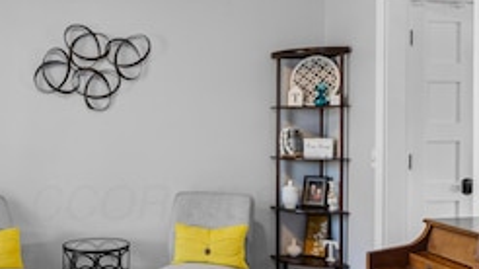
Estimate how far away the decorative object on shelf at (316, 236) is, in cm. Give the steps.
Edge pixels: (319, 214), (313, 257)
True size ≈ 30.1 cm
Size in pixels = √((319 - 313)² + (257 - 214)²) = 43 px
Focal length ≈ 620 px
Distance = focal length · true size / size in pixels = 620 · 30.1 / 43 = 434.0 cm
